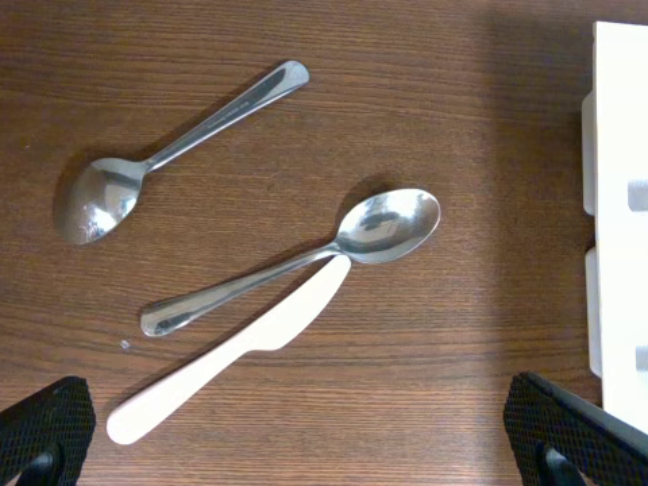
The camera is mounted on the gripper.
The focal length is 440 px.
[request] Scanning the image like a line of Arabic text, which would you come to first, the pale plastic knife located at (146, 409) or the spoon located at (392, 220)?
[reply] the spoon
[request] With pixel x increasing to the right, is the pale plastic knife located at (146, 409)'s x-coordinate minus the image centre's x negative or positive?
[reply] negative
